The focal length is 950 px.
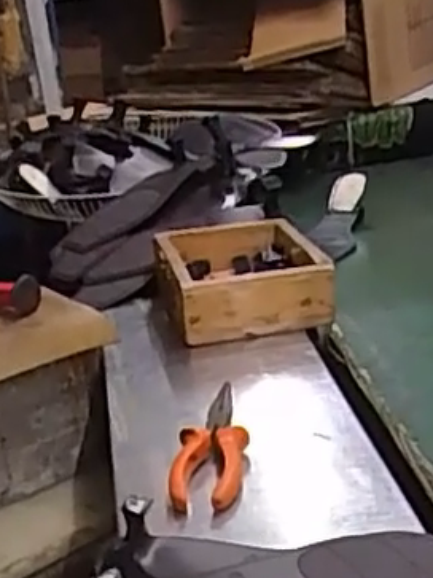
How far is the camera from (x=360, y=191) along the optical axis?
4.482ft

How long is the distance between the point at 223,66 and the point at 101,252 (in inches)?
29.14

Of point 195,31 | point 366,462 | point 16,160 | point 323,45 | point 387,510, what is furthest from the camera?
point 195,31

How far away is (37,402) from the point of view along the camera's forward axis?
88.6 centimetres

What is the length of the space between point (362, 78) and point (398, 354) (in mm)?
951

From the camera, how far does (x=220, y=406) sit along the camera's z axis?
2.456 feet

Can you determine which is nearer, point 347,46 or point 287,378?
point 287,378

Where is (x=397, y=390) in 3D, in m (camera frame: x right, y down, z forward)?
(0.159, 0.089, 0.825)

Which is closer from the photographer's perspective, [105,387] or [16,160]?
[105,387]

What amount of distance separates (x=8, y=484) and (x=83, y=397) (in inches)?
4.37

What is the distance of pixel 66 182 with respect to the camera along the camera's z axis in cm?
132.1

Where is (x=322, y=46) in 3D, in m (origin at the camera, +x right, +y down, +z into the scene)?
(0.183, -0.413, 1.687)

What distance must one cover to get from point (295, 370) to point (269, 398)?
0.058 metres

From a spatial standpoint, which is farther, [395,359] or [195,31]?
[195,31]

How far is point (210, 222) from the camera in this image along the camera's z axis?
1105 mm

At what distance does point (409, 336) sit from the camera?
932 millimetres

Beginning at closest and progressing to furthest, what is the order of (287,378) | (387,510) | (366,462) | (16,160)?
(387,510) → (366,462) → (287,378) → (16,160)

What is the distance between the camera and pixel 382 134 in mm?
1761

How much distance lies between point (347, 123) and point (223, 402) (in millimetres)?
1061

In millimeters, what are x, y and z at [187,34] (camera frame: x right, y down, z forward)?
(-57, -488, 1894)

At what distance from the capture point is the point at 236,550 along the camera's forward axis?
588 millimetres

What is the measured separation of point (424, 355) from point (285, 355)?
13.0 cm

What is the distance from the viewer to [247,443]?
0.719m
